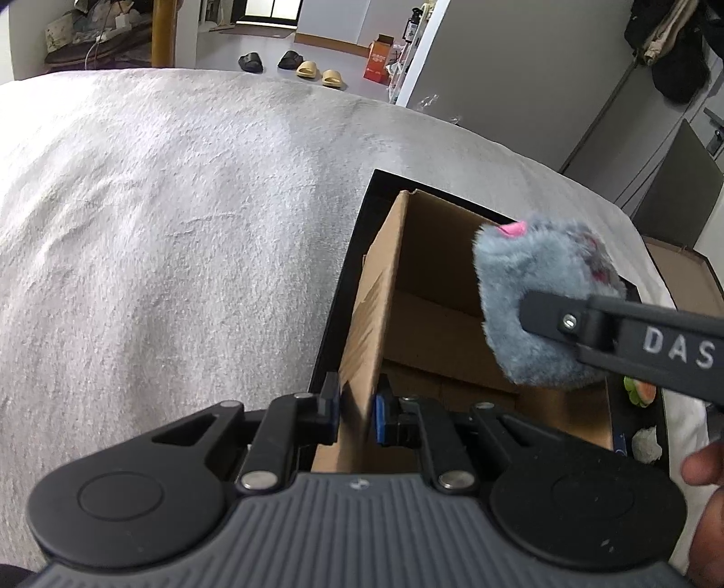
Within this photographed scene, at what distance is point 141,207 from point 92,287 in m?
0.098

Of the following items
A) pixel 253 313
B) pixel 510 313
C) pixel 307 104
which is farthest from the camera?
pixel 307 104

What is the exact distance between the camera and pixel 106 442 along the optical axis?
0.153 m

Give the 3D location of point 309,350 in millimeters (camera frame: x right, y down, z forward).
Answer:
(-33, 34, 227)

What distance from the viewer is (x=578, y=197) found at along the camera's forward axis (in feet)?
1.727

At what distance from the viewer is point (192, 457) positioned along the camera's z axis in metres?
0.061

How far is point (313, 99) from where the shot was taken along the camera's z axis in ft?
1.514

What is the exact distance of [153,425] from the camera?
170 mm

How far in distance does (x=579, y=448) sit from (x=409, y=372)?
15.7cm

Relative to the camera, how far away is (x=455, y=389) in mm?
216

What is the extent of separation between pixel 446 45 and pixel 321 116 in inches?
40.98

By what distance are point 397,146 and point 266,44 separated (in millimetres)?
2171

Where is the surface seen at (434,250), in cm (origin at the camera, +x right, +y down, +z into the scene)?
(5.2, -3.4, 22.1)

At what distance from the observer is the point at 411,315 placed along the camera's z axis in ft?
0.793

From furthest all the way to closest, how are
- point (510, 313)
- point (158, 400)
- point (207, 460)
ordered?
point (158, 400) > point (510, 313) > point (207, 460)

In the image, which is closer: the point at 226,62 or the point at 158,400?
the point at 158,400

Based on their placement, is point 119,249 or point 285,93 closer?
point 119,249

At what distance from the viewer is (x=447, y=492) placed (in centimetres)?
5.6

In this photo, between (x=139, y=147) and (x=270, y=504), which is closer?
(x=270, y=504)

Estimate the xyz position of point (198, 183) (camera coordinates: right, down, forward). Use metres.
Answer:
(-0.161, -0.118, 0.298)

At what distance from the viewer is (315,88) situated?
0.483 metres

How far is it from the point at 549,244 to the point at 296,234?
0.689ft

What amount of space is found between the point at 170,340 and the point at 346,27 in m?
2.520
